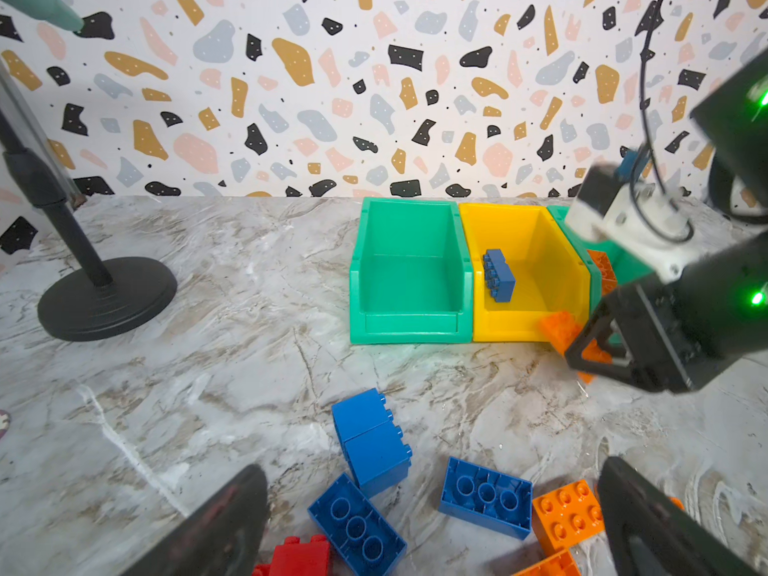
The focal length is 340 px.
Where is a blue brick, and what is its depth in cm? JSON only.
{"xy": [499, 278], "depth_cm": 39.8}
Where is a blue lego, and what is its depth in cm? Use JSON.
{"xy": [486, 497], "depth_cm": 24.7}
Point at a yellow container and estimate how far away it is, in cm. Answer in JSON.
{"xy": [553, 280], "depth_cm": 40.3}
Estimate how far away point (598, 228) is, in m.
0.24
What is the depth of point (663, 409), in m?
0.33
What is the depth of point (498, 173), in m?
0.64
